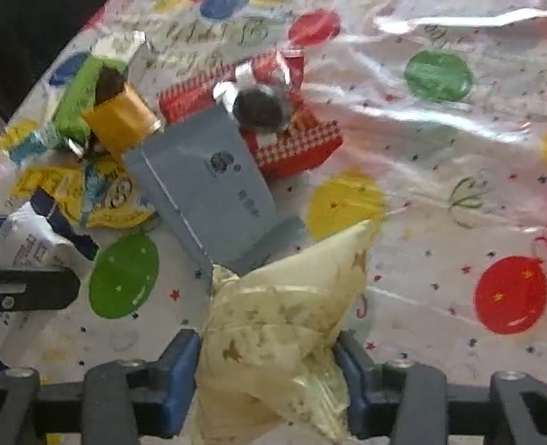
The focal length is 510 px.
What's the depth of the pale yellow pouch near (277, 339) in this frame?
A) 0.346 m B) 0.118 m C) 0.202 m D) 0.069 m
B) 0.118 m
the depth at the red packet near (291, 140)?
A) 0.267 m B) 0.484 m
A) 0.267 m
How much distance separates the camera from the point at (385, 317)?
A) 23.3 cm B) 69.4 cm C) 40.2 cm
A) 23.3 cm
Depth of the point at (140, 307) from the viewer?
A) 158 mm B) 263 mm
B) 263 mm
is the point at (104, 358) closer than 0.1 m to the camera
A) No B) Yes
A) No
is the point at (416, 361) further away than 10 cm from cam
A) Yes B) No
A) Yes
